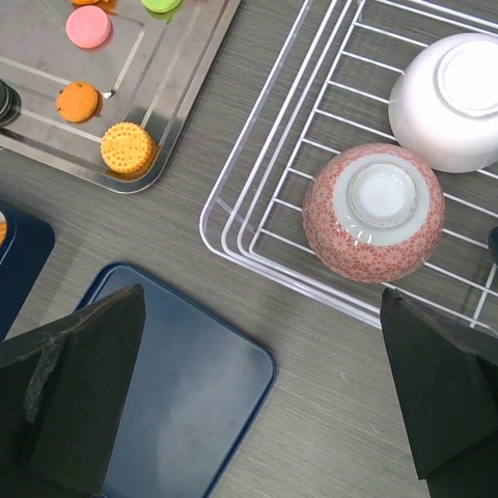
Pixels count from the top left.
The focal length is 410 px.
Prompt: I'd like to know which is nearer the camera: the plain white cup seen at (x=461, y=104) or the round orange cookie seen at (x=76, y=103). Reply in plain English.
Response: Between the plain white cup seen at (x=461, y=104) and the round orange cookie seen at (x=76, y=103), the one more in the foreground is the plain white cup.

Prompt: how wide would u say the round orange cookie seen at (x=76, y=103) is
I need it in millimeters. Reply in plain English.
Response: In reality, the round orange cookie seen at (x=76, y=103) is 43 mm wide.

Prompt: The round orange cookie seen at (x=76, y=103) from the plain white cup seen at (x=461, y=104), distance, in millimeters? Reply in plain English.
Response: In the real scene, the round orange cookie seen at (x=76, y=103) and the plain white cup seen at (x=461, y=104) are separated by 348 mm, point to point.

